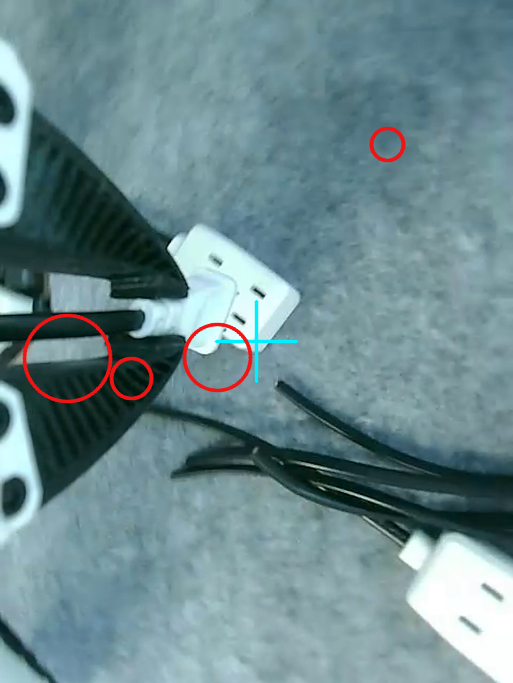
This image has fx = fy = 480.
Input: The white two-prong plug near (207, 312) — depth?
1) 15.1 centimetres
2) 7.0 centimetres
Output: 1)
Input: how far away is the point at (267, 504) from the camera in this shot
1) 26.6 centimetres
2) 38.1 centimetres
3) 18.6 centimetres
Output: 3)
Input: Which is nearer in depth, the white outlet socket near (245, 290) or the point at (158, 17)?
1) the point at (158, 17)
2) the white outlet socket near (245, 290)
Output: 2)
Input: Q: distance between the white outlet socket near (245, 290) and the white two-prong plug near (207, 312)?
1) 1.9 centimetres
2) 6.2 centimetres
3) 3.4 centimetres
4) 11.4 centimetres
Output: 3)
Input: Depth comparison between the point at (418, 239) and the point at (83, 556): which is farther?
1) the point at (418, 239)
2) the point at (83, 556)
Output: 2)
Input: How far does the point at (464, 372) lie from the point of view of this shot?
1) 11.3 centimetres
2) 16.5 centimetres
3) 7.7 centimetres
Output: 2)
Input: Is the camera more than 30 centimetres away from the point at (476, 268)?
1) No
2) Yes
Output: 1)
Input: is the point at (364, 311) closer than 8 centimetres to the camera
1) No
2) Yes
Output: 1)
